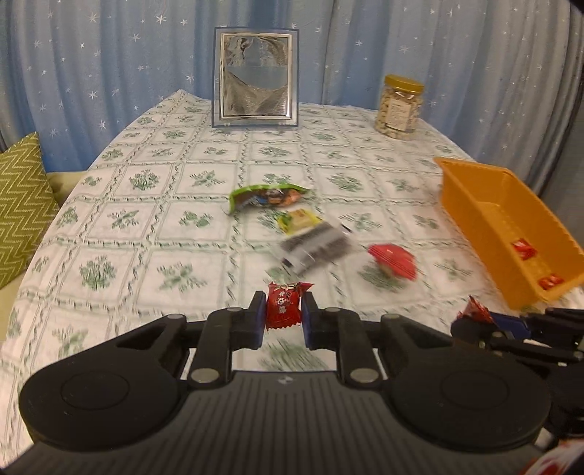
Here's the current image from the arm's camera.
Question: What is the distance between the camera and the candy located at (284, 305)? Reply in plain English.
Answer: I'd estimate 5.7in.

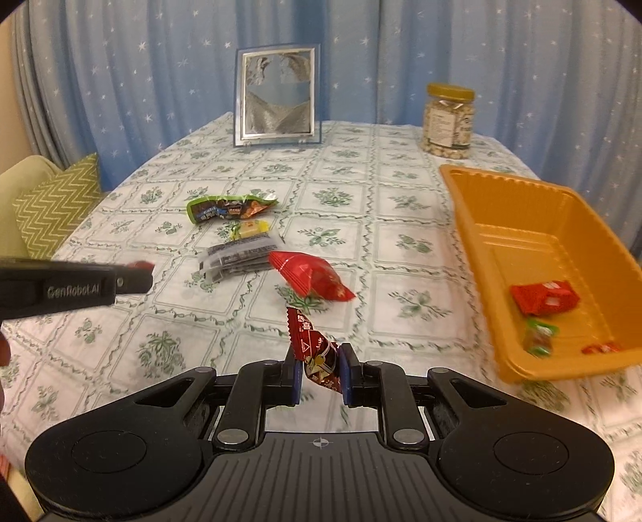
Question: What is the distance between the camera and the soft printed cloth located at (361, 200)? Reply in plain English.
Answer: I'd estimate 15.0in.

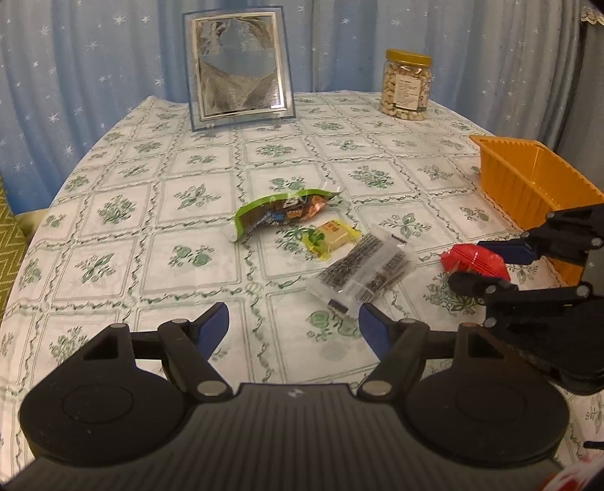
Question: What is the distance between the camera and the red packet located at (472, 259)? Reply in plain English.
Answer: I'd estimate 6.5in.

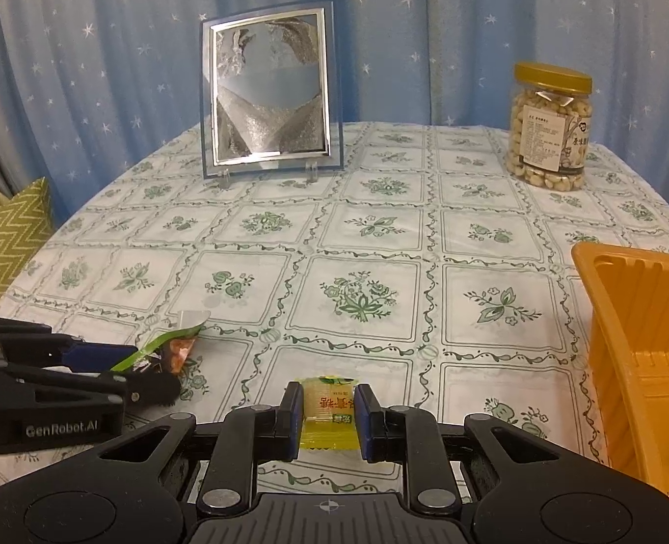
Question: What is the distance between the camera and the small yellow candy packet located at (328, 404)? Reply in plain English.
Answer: I'd estimate 4.8in.

